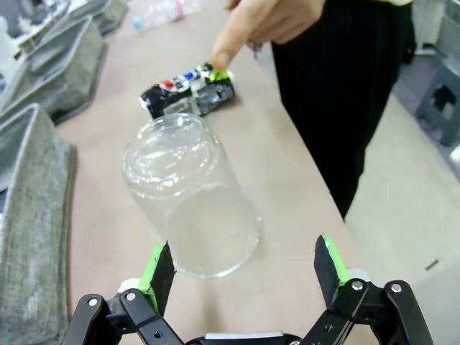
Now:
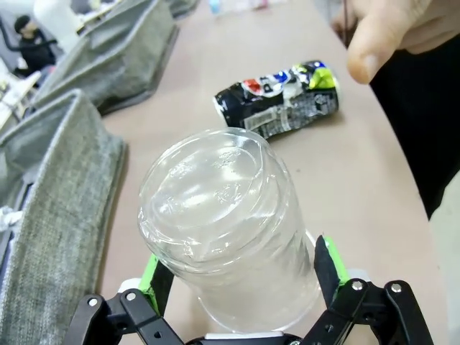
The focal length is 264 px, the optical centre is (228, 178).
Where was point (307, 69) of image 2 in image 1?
[209, 67]
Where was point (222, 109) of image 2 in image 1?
[147, 105]
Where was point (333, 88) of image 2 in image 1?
[228, 79]
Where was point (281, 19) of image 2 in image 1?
[194, 29]
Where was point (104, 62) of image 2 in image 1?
[51, 80]
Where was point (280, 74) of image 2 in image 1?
[188, 73]
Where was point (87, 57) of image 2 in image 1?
[28, 79]
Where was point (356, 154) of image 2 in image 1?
[250, 124]
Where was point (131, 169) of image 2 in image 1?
[81, 164]
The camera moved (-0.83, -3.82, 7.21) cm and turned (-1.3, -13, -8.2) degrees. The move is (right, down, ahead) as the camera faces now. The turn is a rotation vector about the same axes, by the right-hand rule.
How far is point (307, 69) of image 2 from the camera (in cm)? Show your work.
Same point in image 1: (209, 67)
Lens distortion: too large to triangulate
Depth by eye: about 21.0 cm
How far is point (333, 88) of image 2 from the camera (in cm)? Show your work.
Same point in image 1: (228, 79)
Lens distortion: too large to triangulate
Depth by eye: about 20.2 cm
